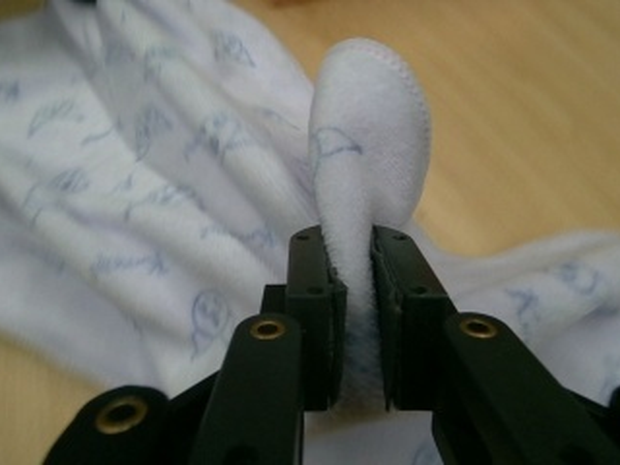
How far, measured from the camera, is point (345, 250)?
0.362ft

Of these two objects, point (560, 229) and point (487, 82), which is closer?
point (560, 229)

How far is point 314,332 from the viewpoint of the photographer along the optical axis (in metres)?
0.08

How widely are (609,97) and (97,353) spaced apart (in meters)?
0.34

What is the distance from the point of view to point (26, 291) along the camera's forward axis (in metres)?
0.19

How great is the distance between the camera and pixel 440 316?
7.7 cm

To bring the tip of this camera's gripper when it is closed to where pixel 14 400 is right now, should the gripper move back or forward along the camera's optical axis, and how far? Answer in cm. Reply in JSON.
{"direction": "forward", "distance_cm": 5.6}

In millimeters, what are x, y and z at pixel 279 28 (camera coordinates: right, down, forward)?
(-21, -146, 300)

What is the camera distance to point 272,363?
64 millimetres

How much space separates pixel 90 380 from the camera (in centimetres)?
17.3

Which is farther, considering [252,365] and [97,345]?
[97,345]

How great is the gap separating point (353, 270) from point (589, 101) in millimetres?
259

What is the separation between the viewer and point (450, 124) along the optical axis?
0.26 m

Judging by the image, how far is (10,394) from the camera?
0.557 ft

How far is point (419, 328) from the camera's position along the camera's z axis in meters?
0.08

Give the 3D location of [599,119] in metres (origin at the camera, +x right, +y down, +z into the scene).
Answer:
(0.185, -0.073, 0.266)

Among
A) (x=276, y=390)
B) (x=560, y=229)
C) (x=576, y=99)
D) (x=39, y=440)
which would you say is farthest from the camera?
(x=576, y=99)

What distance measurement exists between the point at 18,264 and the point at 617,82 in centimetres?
37.7

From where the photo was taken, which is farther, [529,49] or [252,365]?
[529,49]

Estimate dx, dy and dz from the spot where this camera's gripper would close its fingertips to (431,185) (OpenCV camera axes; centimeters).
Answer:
(5.7, -3.3, 11.8)

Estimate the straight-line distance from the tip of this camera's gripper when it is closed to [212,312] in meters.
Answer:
0.08

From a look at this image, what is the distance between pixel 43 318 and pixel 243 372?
0.16 meters

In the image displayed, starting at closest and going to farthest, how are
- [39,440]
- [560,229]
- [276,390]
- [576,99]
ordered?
[276,390]
[39,440]
[560,229]
[576,99]

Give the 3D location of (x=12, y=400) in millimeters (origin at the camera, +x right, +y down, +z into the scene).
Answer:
(-119, 67, 169)

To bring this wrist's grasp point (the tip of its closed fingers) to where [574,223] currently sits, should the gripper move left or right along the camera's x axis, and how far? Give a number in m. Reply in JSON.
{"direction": "right", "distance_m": 0.131}

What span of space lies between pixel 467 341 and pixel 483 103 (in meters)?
0.24

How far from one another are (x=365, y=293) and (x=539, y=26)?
0.32 m
